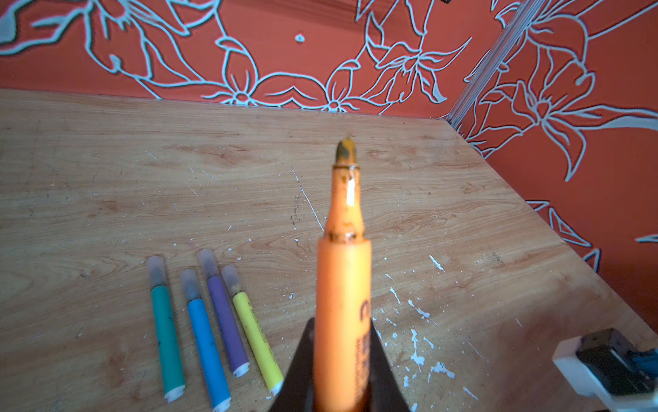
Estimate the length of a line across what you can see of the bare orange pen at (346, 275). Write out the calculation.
Actual span: about 1.4 cm
Edge pixels: (317, 274), (370, 276)
Span in the image = sqrt((370 - 317)^2 + (276 - 274)^2) = 53 px
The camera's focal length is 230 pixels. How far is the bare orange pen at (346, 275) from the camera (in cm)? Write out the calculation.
Distance = focal length * actual span / span in the image = 230 * 1.4 / 53 = 6.1 cm
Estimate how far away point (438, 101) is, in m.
0.749
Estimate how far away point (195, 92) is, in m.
0.488
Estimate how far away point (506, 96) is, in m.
0.677
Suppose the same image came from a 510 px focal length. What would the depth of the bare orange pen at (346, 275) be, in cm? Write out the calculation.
Distance = focal length * actual span / span in the image = 510 * 1.4 / 53 = 13.5 cm
